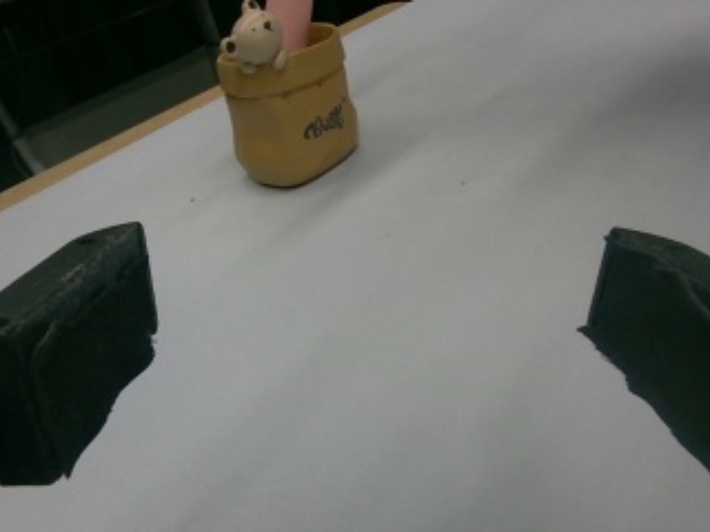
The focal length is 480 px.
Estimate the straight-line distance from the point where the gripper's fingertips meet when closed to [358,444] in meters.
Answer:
0.076

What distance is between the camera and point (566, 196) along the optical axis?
0.252 metres

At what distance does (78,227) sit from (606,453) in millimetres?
326

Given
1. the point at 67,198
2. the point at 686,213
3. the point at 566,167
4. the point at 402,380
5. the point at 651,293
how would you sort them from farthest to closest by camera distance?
the point at 67,198 > the point at 566,167 > the point at 686,213 > the point at 402,380 > the point at 651,293

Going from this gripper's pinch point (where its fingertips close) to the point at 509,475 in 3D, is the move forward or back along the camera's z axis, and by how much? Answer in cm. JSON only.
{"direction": "forward", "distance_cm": 3.6}

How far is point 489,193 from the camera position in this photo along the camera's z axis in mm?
265

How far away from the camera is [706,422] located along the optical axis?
0.072 meters

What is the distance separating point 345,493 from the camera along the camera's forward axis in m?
0.153

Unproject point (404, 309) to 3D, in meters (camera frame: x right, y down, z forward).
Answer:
(0.021, 0.019, 0.210)

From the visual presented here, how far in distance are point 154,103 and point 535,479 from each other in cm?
185.3

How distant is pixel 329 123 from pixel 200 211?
0.326 feet

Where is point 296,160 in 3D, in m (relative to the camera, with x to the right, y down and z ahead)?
(-0.036, -0.064, 0.292)

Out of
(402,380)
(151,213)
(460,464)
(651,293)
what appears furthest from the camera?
(151,213)

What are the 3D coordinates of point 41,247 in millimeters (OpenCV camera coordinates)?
(-207, -12, 306)

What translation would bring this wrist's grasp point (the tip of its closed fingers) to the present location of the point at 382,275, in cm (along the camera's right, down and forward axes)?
(0.7, -0.2, 11.6)

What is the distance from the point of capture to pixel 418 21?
21.68 inches

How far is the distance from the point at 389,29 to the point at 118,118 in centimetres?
138.4

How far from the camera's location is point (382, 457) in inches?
6.30

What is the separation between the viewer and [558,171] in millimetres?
271

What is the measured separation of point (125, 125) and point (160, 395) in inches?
66.46

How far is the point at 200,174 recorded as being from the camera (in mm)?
347

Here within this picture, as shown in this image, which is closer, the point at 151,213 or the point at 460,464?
the point at 460,464

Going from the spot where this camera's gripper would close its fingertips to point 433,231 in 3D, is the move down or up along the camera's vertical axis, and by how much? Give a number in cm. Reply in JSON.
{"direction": "up", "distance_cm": 2.4}

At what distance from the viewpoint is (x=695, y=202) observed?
0.232 metres

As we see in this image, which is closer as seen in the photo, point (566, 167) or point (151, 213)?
point (566, 167)

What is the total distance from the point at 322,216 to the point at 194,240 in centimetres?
7.8

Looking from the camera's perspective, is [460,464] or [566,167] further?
[566,167]
